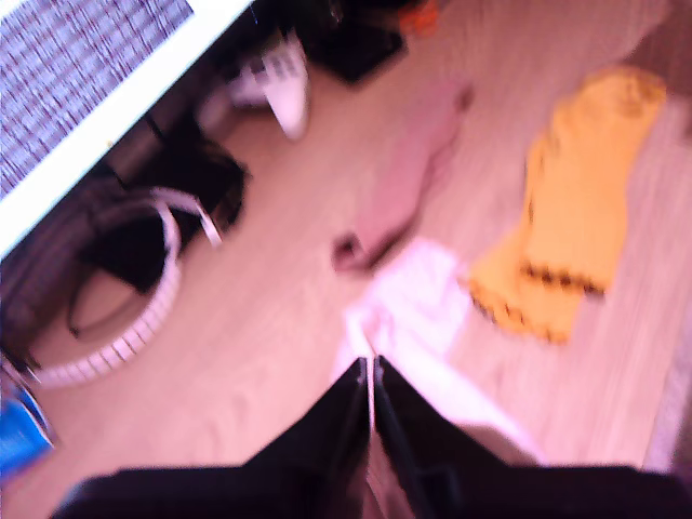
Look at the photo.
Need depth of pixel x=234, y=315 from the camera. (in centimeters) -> ~45.1 centimeters
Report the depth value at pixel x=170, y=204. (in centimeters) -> ~54.8 centimeters
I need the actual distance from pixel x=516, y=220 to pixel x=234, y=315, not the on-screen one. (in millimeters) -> ~263 millimeters
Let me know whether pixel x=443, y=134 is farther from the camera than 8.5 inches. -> Yes
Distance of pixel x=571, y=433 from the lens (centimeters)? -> ~31.0 centimeters
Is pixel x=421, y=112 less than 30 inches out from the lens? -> Yes
